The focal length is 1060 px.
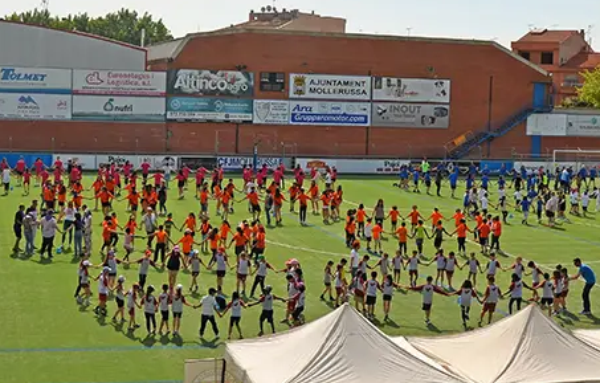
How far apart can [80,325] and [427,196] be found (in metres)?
27.4

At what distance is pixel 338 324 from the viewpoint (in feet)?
38.2

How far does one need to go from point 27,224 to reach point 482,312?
42.5ft

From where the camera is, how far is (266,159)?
57.1 metres

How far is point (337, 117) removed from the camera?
6067 centimetres

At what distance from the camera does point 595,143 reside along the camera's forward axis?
210 ft

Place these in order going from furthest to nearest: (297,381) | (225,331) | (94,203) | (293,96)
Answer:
1. (293,96)
2. (94,203)
3. (225,331)
4. (297,381)

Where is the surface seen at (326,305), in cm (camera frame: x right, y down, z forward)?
(59, 251, 2348)

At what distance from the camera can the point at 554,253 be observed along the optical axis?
104ft

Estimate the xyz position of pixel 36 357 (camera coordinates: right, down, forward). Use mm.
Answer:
(-4443, 2788, 17990)

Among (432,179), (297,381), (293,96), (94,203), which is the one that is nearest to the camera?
(297,381)

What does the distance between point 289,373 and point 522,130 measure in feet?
181

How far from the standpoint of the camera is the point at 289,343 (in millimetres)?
11923

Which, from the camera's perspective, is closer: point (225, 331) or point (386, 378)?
point (386, 378)

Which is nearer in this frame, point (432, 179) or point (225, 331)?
point (225, 331)

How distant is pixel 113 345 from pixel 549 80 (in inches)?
2022

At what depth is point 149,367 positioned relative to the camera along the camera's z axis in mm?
17537

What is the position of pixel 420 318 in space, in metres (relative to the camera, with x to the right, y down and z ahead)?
(2.56, 2.69, 22.50)

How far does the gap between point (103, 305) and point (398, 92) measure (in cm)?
4250

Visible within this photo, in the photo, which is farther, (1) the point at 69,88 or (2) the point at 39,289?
(1) the point at 69,88

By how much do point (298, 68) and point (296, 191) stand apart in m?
23.2

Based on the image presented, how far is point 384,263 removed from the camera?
2362 cm

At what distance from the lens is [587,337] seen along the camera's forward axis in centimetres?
1339
